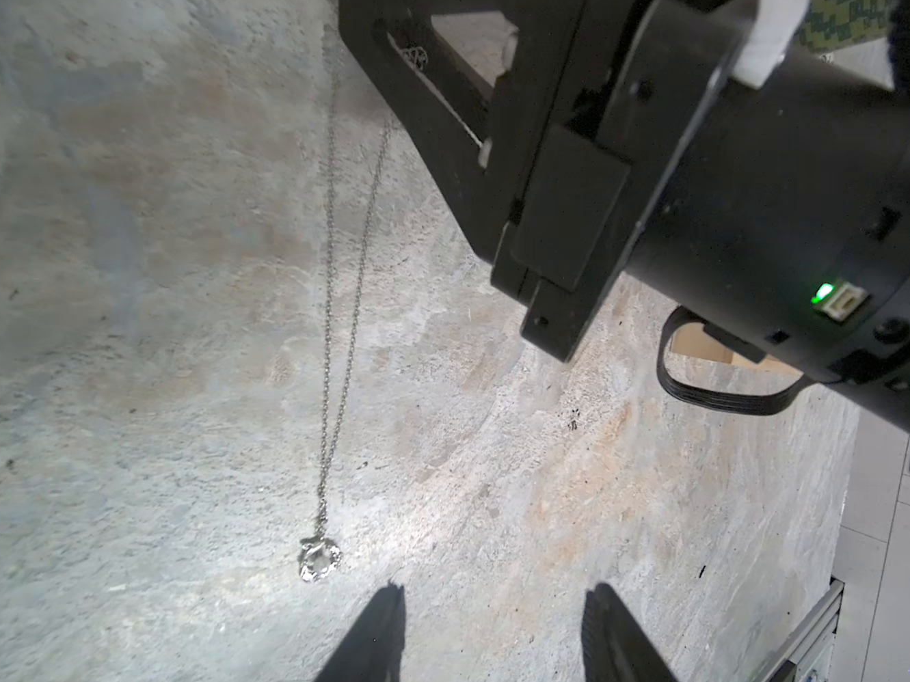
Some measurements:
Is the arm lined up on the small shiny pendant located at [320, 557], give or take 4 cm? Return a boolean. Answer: False
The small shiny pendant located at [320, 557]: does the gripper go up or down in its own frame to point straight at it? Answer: Down
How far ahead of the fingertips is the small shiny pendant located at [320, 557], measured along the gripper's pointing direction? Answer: 49 mm
